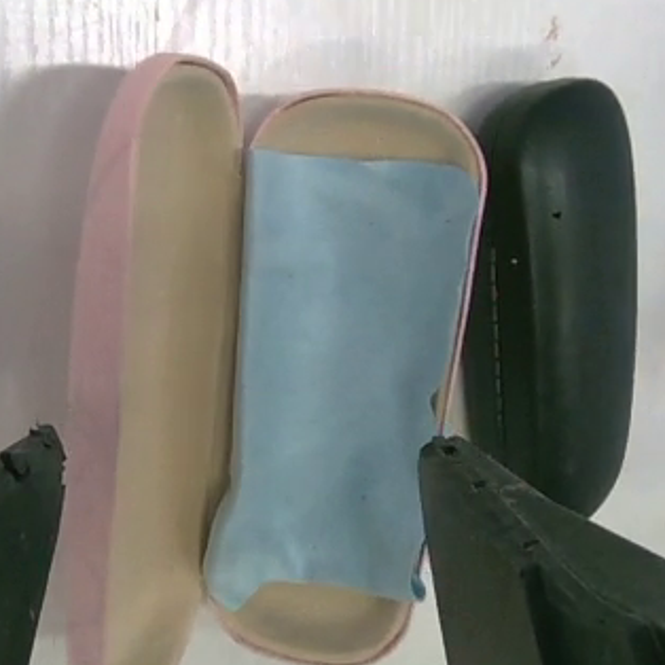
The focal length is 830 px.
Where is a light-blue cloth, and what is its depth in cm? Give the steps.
Position in the image: (352, 244)
Opposite edges: (321, 580), (365, 161)
Span in pixels = sqrt((365 - 321)**2 + (580 - 161)**2) = 421 px
Physical span ~ 12.0 cm
Depth = focal length * physical span / span in pixels = 830 * 12.0 / 421 = 23.7 cm
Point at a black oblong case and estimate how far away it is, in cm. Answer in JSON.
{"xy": [551, 339], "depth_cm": 25.6}
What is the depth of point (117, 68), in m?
0.197
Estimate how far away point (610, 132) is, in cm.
25.3
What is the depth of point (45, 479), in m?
0.143
